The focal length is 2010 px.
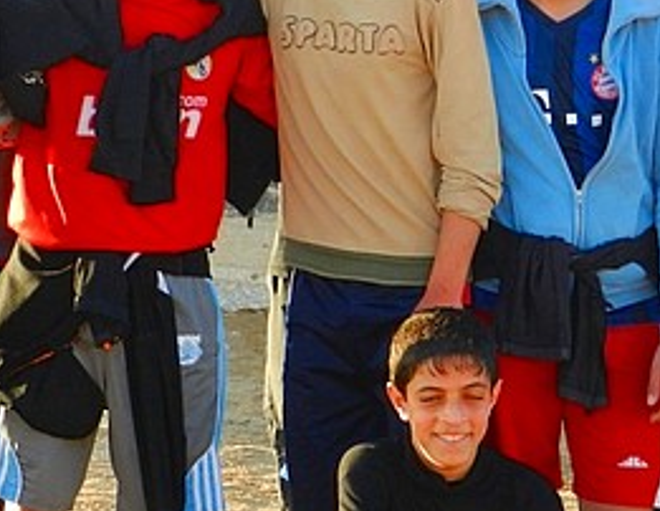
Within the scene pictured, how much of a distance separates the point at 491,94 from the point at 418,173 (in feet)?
0.78

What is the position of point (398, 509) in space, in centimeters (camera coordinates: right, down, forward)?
(14, 53, 417)

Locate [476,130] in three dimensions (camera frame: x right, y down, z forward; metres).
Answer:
(0.31, -0.27, 4.29)

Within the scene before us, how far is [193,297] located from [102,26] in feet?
2.09

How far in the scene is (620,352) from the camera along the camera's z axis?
4.44 m

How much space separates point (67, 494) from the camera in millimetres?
4541

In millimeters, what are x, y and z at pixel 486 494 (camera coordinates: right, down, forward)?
(326, 498, 4161)

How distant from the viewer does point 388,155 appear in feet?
14.5

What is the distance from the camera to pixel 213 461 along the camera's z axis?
4.55 m

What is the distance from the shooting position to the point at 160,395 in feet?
14.8

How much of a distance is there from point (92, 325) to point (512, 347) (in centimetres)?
93

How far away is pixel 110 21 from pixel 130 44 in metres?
0.07

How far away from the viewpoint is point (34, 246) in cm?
459

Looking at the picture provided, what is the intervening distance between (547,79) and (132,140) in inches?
36.3

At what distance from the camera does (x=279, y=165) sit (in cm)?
464

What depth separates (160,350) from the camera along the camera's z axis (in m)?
4.49

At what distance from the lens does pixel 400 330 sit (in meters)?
4.19

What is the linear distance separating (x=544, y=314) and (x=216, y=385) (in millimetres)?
786
